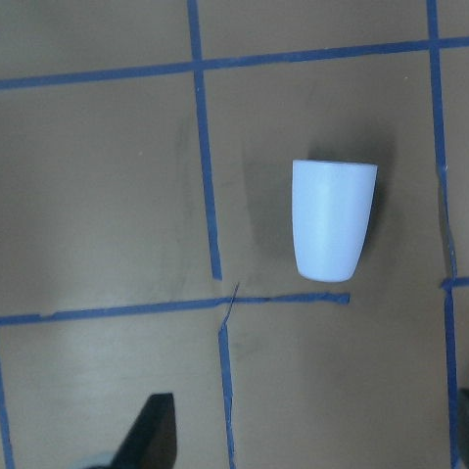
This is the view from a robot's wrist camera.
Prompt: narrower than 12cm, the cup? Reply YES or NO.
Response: YES

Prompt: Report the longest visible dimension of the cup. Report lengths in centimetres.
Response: 10.8

